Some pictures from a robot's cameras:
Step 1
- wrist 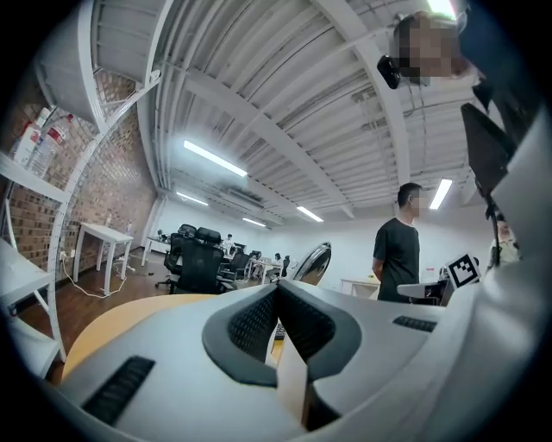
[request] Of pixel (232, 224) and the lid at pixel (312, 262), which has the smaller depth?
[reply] the lid at pixel (312, 262)
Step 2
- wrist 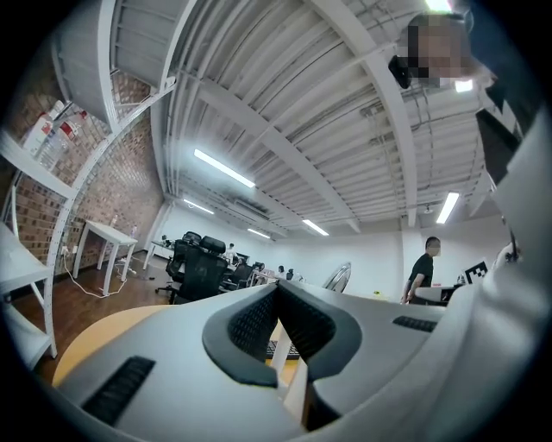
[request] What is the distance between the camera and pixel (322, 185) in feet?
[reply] 8 ft
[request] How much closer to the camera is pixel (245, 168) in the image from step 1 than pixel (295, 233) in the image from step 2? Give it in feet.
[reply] 7 ft
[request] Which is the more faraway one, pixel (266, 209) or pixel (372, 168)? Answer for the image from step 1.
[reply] pixel (266, 209)
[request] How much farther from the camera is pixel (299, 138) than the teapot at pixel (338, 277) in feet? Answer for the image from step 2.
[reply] 5 ft
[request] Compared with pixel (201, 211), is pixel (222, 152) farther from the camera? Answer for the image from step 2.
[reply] no
